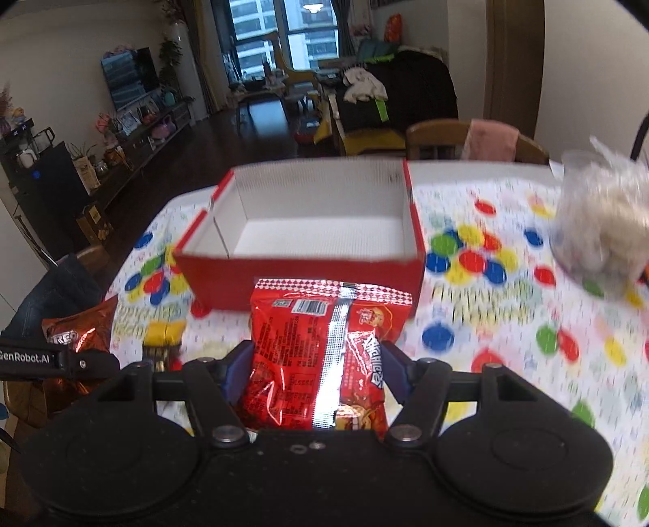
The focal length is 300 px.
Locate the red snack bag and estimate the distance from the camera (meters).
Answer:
[320, 357], 0.137 meters

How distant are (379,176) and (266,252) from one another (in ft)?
0.695

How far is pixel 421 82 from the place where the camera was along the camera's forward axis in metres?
1.558

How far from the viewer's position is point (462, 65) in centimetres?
153.9

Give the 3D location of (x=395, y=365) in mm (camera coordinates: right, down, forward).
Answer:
(30, 35, 113)

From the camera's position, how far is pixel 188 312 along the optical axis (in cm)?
40.4

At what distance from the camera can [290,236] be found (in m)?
0.492

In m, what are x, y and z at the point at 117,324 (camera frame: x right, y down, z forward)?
(-0.323, 0.079, 0.403)

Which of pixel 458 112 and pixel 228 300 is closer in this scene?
pixel 228 300

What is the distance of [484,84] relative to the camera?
1.622m

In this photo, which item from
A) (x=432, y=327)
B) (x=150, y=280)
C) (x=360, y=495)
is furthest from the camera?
(x=150, y=280)

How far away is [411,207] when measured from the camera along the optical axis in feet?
1.103

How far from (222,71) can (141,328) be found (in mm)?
4930

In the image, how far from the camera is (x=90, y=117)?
2088 millimetres

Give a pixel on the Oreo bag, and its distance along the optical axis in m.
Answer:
(77,336), 0.169 m

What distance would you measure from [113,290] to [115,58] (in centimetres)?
365.9

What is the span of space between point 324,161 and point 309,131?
7.737 ft

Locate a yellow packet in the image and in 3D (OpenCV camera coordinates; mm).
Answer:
(164, 330), at (-205, 73, 360)

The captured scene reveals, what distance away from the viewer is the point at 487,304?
0.347 m

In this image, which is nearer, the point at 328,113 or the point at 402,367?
the point at 402,367
